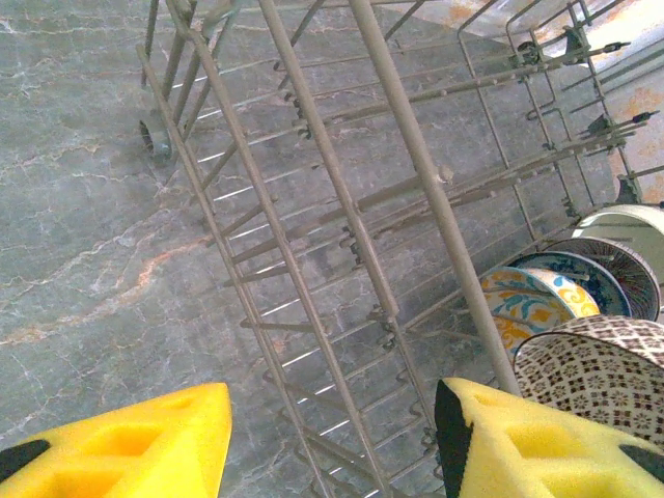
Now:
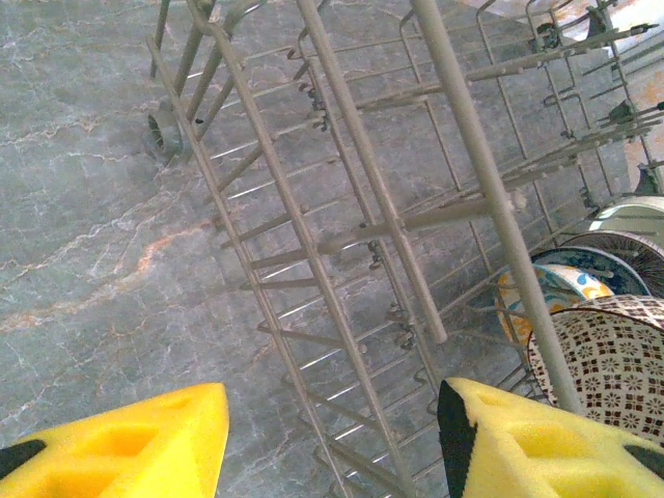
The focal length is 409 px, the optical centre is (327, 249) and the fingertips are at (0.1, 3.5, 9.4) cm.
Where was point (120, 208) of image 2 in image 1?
[122, 225]
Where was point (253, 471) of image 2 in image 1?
[250, 480]
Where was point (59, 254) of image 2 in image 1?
[63, 270]
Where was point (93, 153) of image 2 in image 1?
[96, 173]
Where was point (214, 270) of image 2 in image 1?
[211, 284]
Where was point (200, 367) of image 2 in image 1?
[198, 378]
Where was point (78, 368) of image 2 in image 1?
[80, 380]
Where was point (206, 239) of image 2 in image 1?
[204, 254]
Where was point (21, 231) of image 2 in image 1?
[27, 249]
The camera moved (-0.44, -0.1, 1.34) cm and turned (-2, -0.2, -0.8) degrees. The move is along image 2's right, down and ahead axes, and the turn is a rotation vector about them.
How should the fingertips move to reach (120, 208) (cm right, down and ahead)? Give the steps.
Match in image 1: (122, 225)
Lens distortion: small
With the camera's turn undone = (122, 225) rotated by (2, 0.2, 0.8) degrees = (124, 208)
Parallax in x = 124 - 120 = 4 px, too small to triangulate
Depth ≈ 27.5 cm
Right of the camera = (x - centre x) × depth / focal length = (120 - 327) × 27.5 / 409 = -13.9 cm
Down from the camera = (y - centre y) × depth / focal length = (208 - 249) × 27.5 / 409 = -2.8 cm
Offset = (right, down, depth) - fingertips = (-13.9, -2.8, 27.5) - (0.1, 3.5, 9.4) = (-14.0, -6.3, 18.1) cm
Between the fingers? no
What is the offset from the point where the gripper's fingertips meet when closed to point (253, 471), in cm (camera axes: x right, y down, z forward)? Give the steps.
Match in image 1: (250, 480)
Lens distortion: small
With the camera's turn undone = (250, 480) rotated by (2, 0.2, 0.8) degrees = (250, 460)
Parallax in y = 460 - 471 = -11 px
Pixels from centre = 460 - 249 = 211 px
Depth = (focal length × move down - pixels from centre × move ahead) / parallax = (409 × (-0.1) - 211 × 1.34) / (-11) = (-40.9 - 282.74) / (-11) = -323.64 / (-11) = 29.4 cm
Right of the camera = (x - centre x) × depth / focal length = (253 - 327) × 29.4 / 409 = -5.3 cm
Down from the camera = (y - centre y) × depth / focal length = (471 - 249) × 29.4 / 409 = 16.0 cm
Offset = (right, down, depth) - fingertips = (-5.3, 16.0, 29.4) - (0.1, 3.5, 9.4) = (-5.4, 12.5, 20.0) cm
Between the fingers? no
